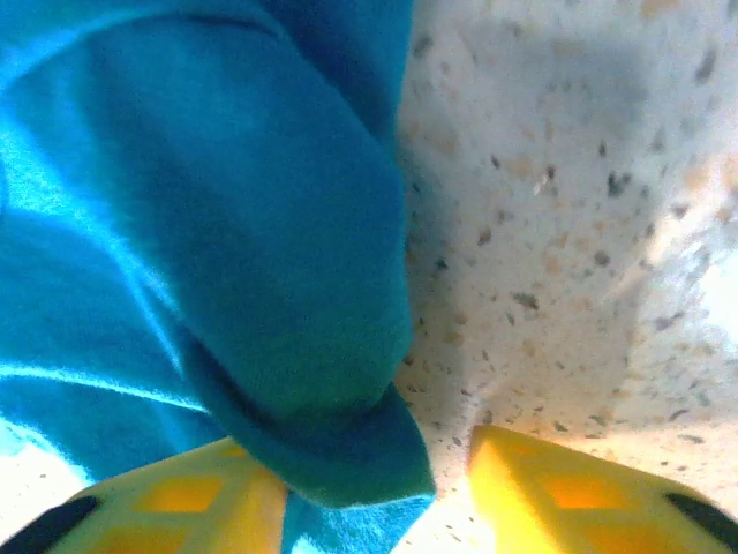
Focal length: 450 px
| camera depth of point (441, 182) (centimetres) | 7 |
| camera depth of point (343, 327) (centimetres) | 8 |
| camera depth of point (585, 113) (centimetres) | 6 |
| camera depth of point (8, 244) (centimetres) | 8 |
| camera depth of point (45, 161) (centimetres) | 7 |
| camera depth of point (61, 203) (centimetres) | 8 |
